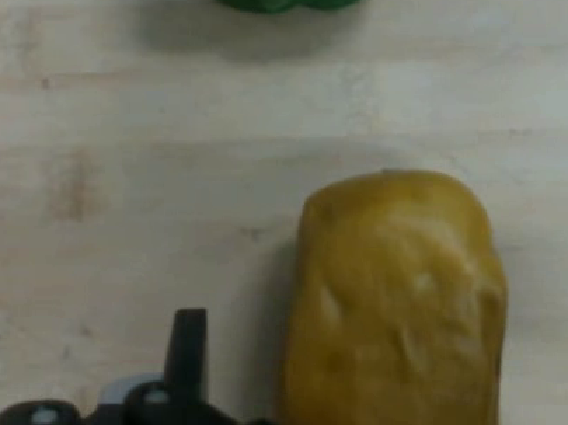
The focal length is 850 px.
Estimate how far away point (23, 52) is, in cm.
27.5
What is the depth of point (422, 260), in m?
0.203
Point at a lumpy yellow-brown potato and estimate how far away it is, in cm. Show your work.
Position in the image: (399, 321)
Opposite edges: (292, 316), (503, 326)
Span in the image = sqrt((503 - 292)^2 + (326 - 316)^2) = 211 px
Real span ≈ 5.0 cm
Distance = focal length * real span / span in the image = 850 * 5.0 / 211 = 20.1 cm
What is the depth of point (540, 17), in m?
0.271
